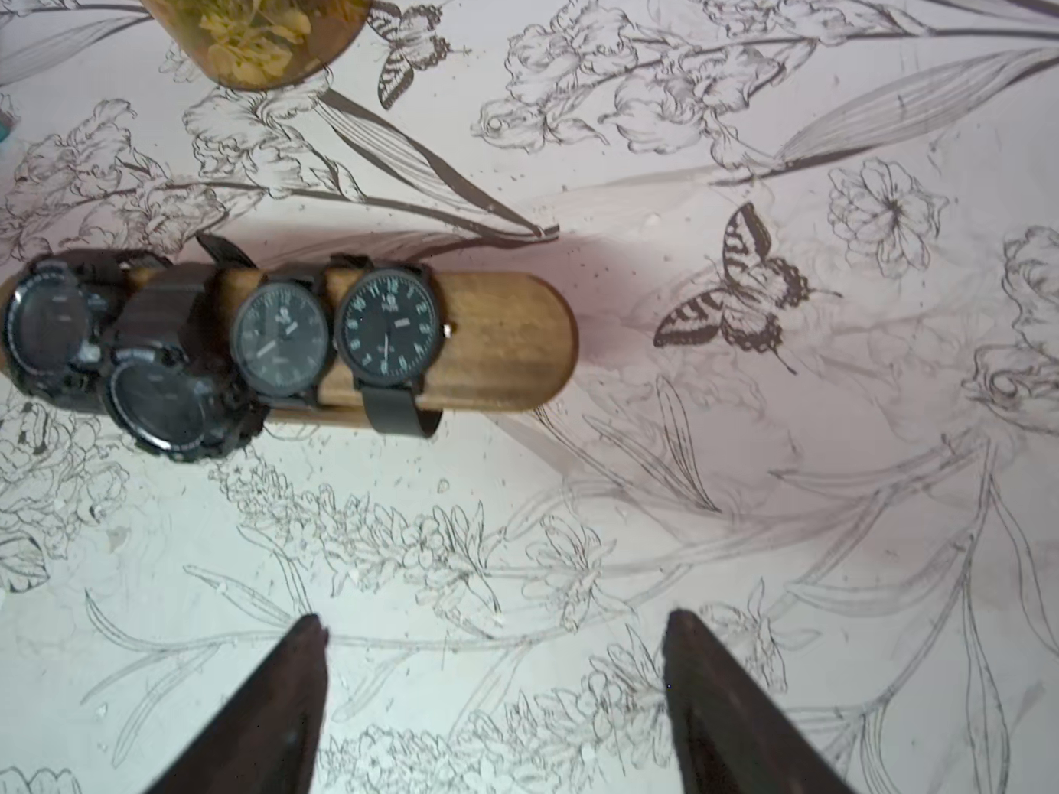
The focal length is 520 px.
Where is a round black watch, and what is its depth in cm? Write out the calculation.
Pixel: (178, 400)
Edge pixels: (100, 394), (227, 350)
Span in the image = sqrt((227 - 100)**2 + (394 - 350)**2) = 134 px
Real span ~ 4.8 cm
Distance = focal length * real span / span in the image = 520 * 4.8 / 134 = 18.6 cm
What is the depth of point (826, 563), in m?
0.223
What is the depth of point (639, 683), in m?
0.220
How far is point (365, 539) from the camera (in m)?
0.256
